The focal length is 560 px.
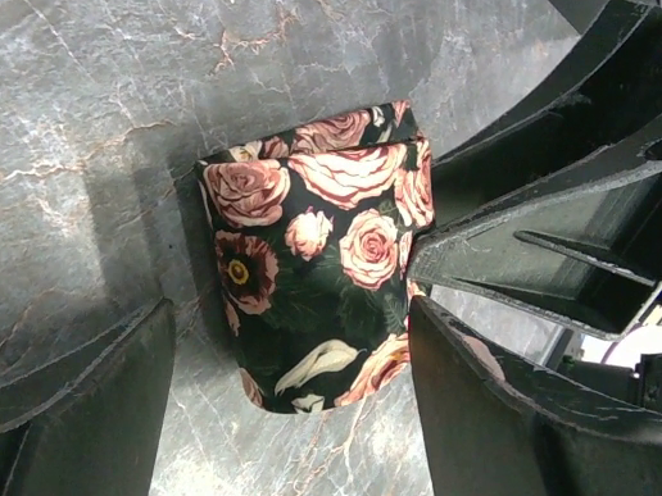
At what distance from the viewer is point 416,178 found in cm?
15.9

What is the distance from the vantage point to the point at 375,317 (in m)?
0.149

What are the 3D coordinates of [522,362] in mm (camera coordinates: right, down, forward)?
(34, 20, 100)

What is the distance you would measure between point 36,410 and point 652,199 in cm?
18.7

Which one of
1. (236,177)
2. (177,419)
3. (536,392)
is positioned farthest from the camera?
(177,419)

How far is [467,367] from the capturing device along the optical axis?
97mm

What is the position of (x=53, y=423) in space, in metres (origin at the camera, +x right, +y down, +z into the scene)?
(-0.037, 0.023, 0.072)

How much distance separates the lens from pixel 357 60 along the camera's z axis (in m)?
0.231

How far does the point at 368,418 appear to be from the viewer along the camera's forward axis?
250 mm

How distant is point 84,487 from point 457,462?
64 millimetres

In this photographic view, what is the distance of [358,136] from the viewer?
0.706 ft

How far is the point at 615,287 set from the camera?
0.196 m

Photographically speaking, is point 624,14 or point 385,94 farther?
point 385,94

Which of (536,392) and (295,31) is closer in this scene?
(536,392)

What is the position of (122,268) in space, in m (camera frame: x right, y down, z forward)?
(-0.054, 0.005, 0.139)

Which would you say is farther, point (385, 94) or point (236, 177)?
point (385, 94)

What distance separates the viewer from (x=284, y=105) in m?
0.192

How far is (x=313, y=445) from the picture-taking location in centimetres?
21.4

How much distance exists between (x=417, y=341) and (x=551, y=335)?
1.475 feet

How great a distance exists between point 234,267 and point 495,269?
88 millimetres

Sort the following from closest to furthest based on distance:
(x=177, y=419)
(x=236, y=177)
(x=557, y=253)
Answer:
(x=236, y=177), (x=177, y=419), (x=557, y=253)

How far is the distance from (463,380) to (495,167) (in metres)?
0.125

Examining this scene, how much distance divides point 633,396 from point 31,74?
0.524m
